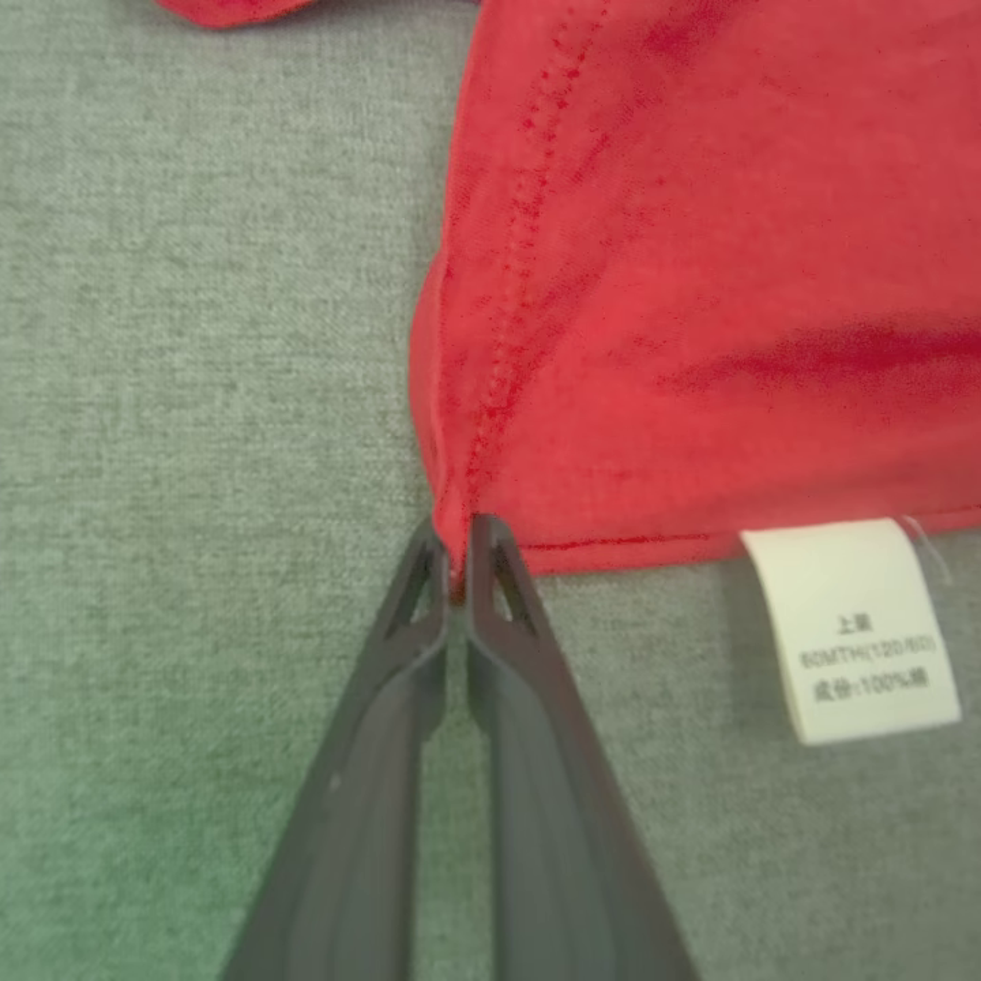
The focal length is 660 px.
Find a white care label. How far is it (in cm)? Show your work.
Pixel: (868, 683)
Edge pixels: (825, 525), (882, 735)
Apparent size = √((882 - 825)² + (735 - 525)²) = 218 px
Real size ≈ 3.5 cm
Distance from the camera = focal length · real size / apparent size = 660 · 3.5 / 218 = 10.6 cm
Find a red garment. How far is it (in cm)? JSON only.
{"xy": [863, 274], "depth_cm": 11.8}
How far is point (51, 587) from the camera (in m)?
0.093
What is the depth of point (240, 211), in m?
0.112
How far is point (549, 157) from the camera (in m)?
0.117
